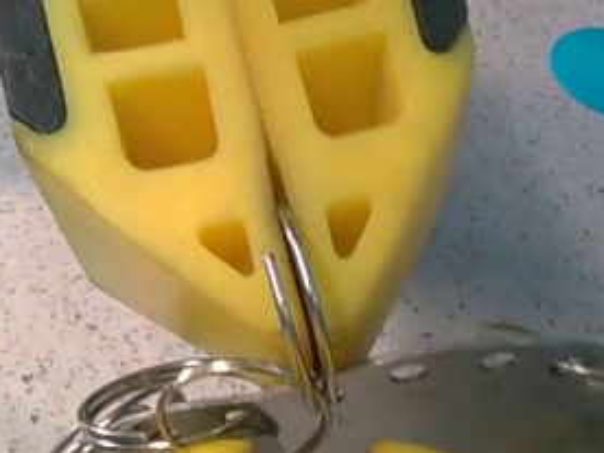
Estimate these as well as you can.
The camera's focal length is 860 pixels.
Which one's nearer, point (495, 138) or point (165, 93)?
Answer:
point (165, 93)
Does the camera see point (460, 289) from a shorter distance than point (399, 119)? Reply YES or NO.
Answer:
NO
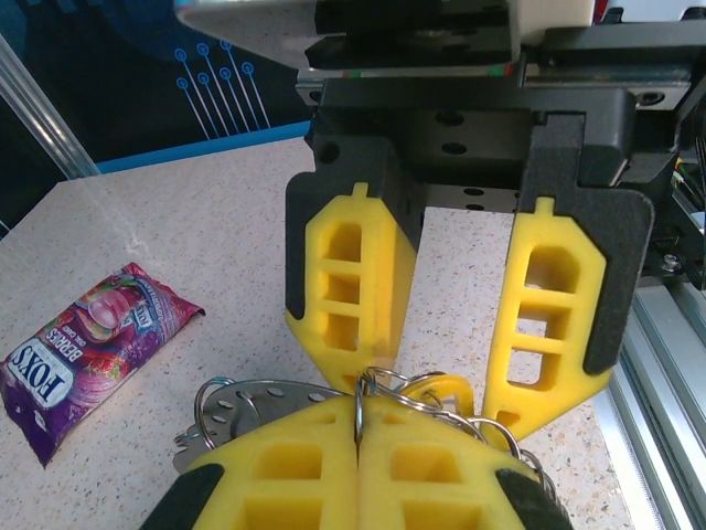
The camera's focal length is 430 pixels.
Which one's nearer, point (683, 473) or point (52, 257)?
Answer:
point (683, 473)
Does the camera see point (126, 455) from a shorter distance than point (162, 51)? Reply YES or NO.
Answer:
YES
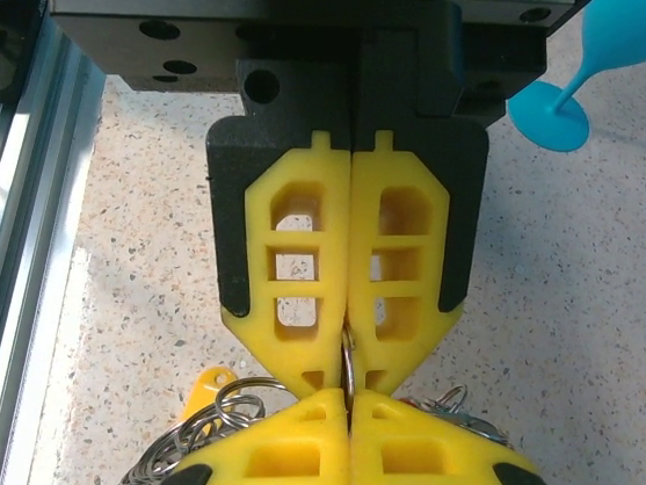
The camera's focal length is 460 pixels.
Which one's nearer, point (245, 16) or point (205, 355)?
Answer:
point (245, 16)
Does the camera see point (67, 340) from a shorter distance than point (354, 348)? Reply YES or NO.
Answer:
NO
